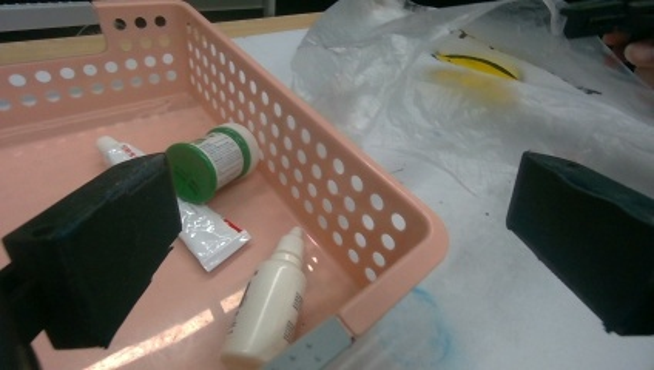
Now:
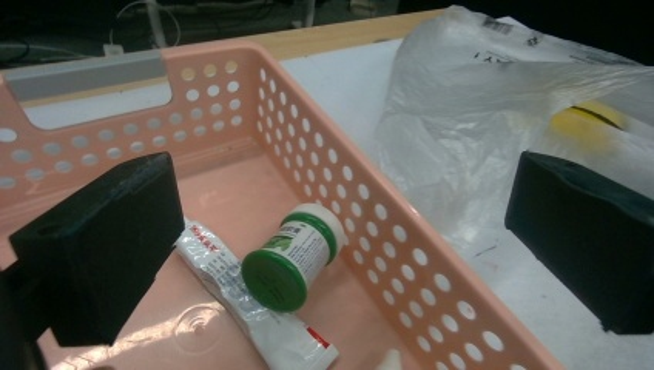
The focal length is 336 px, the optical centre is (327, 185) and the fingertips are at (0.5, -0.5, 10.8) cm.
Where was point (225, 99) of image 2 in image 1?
[158, 52]
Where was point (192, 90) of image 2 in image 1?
[125, 40]
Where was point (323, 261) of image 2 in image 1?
[235, 161]
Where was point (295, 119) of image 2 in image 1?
[222, 64]
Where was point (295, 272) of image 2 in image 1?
[206, 161]
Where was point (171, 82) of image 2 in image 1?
[105, 30]
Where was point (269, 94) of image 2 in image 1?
[195, 45]
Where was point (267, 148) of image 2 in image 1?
[200, 99]
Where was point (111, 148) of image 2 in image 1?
[49, 91]
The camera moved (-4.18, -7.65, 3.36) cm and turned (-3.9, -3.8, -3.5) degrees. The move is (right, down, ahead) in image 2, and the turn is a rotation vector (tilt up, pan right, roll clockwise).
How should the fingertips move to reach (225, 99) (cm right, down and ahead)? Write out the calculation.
Same point in image 1: (158, 52)
Lens distortion: small
With the camera's turn undone = (158, 52) rotated by (3.9, 3.8, 3.5) degrees = (189, 20)
Disparity in y = 20 - 99 = -79 px
Pixels from centre = 20 - 185 = -165 px
Depth = (focal length · move down - pixels from centre · move ahead) / disparity = (336 · (-7.65) - (-165) · 3.36) / (-79) = (-2570.4 - (-554.4)) / (-79) = -2016 / (-79) = 25.5 cm
Right of the camera = (x - centre x) · depth / focal length = (225 - 327) · 25.5 / 336 = -7.7 cm
Down from the camera = (y - centre y) · depth / focal length = (99 - 185) · 25.5 / 336 = -6.5 cm
Offset = (right, down, depth) - fingertips = (-7.7, -6.5, 25.5) - (0.5, -0.5, 10.8) = (-8.2, -6.0, 14.7) cm
Between the fingers? no
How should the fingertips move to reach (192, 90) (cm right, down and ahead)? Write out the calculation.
Same point in image 1: (125, 40)
Lens distortion: small
With the camera's turn undone = (125, 40) rotated by (3.9, 3.8, 3.5) degrees = (158, 6)
Disparity in y = 6 - 90 = -84 px
Pixels from centre = 6 - 185 = -179 px
Depth = (focal length · move down - pixels from centre · move ahead) / disparity = (336 · (-7.65) - (-179) · 3.36) / (-84) = (-2570.4 - (-601.44)) / (-84) = -1968.96 / (-84) = 23.4 cm
Right of the camera = (x - centre x) · depth / focal length = (192 - 327) · 23.4 / 336 = -9.4 cm
Down from the camera = (y - centre y) · depth / focal length = (90 - 185) · 23.4 / 336 = -6.6 cm
Offset = (right, down, depth) - fingertips = (-9.4, -6.6, 23.4) - (0.5, -0.5, 10.8) = (-9.9, -6.1, 12.6) cm
Between the fingers? no
